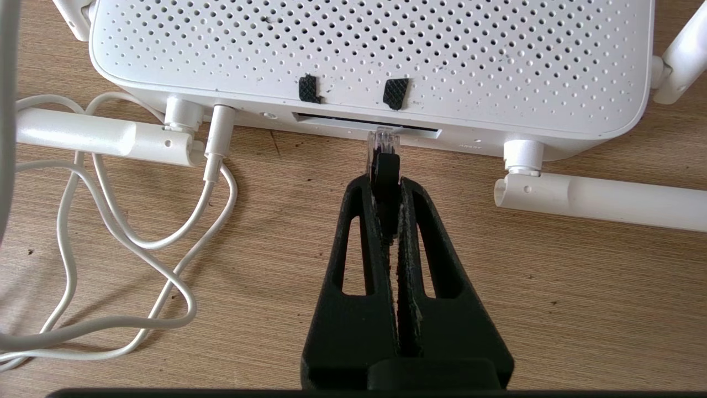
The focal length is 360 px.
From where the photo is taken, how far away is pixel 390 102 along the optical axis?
11.9 cm

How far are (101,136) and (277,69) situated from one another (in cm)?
7.3

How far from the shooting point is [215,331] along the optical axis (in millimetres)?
150

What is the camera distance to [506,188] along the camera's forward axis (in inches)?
4.89

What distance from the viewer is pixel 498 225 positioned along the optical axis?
0.485 feet

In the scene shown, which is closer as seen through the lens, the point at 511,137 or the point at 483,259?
the point at 511,137

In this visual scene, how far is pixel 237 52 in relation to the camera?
0.124 metres

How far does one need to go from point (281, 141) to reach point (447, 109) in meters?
0.073

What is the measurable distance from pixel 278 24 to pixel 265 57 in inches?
0.49

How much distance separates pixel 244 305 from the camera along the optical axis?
150 mm

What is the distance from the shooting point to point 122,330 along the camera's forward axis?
152 millimetres

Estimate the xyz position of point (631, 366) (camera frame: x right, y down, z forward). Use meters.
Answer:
(0.109, 0.062, 0.140)

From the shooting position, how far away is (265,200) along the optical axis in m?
0.155

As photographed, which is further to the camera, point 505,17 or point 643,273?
point 643,273

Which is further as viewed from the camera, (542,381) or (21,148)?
(21,148)

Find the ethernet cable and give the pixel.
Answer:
(385, 169)

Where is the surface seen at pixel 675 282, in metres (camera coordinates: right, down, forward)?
(0.128, 0.030, 0.142)

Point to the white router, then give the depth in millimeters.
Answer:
[364,55], 121 millimeters

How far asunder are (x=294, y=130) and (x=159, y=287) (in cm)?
8.8
